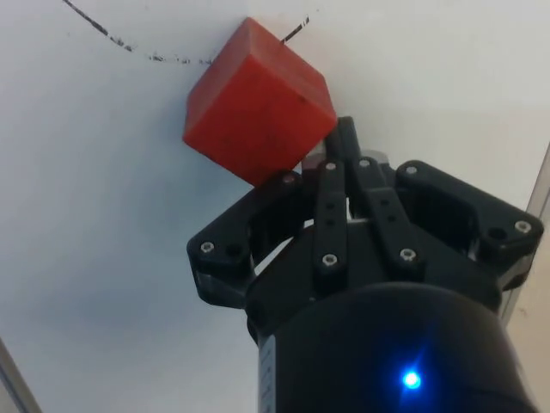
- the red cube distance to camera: 7 in
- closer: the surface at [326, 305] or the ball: not in the image
